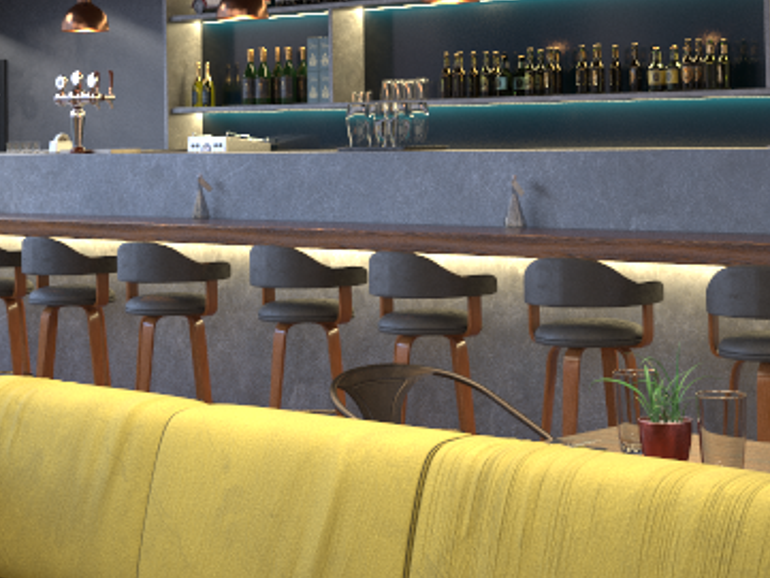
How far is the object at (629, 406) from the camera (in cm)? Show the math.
Edges: (624, 369), (631, 454)
True size ≈ 18.8 cm
Size in the image = √((631 - 624)² + (454 - 369)²) = 85 px
Focal length ≈ 1890 px
Depth = focal length · true size / size in the image = 1890 · 18.8 / 85 = 418.0 cm
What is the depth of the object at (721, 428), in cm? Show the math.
Edges: (722, 389), (722, 466)
True size ≈ 15.4 cm
Size in the image = 466 - 389 = 77 px
Depth = focal length · true size / size in the image = 1890 · 15.4 / 77 = 378.0 cm
